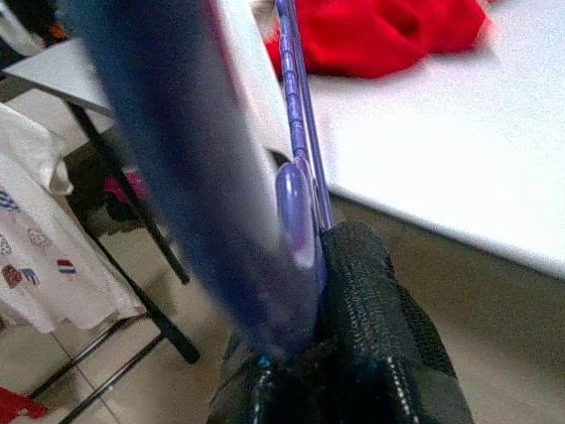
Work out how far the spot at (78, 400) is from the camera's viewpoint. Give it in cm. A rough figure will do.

99 centimetres

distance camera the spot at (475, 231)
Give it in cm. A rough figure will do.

25 centimetres

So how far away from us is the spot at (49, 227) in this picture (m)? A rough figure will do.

0.77 metres

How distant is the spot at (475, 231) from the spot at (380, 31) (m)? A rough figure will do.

0.20 metres

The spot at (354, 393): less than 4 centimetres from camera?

no

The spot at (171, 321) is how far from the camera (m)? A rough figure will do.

1.03 metres

